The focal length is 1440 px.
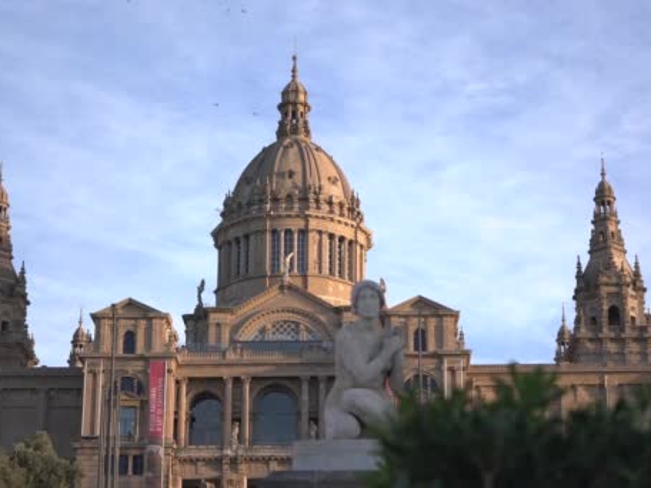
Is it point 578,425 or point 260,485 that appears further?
point 260,485

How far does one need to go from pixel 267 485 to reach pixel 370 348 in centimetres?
340

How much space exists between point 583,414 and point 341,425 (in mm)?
7312

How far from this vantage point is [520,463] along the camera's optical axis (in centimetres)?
1848

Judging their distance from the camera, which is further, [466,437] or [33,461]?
[33,461]

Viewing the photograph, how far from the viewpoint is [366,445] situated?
990 inches

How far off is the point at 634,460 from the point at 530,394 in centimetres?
162

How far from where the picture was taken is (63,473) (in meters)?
74.4

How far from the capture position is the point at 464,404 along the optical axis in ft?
62.5

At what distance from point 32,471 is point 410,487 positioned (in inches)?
2250

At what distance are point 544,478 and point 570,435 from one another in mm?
714

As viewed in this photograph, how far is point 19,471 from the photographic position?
6926 cm

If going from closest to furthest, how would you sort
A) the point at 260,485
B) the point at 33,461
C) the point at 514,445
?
the point at 514,445 → the point at 260,485 → the point at 33,461

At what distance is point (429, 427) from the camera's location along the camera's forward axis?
61.2 feet

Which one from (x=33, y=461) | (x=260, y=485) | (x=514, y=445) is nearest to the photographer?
(x=514, y=445)

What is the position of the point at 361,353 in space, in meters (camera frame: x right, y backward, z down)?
(0.66, -25.96, 1.97)

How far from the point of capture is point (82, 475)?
254 feet

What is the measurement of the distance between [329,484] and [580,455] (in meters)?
6.84

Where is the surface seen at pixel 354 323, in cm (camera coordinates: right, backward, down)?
(54, -2646, 146)

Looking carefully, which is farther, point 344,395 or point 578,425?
point 344,395

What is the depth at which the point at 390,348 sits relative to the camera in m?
26.0

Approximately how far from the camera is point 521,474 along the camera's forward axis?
18575mm

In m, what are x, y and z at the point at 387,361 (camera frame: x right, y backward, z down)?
(1.12, -25.84, 2.12)
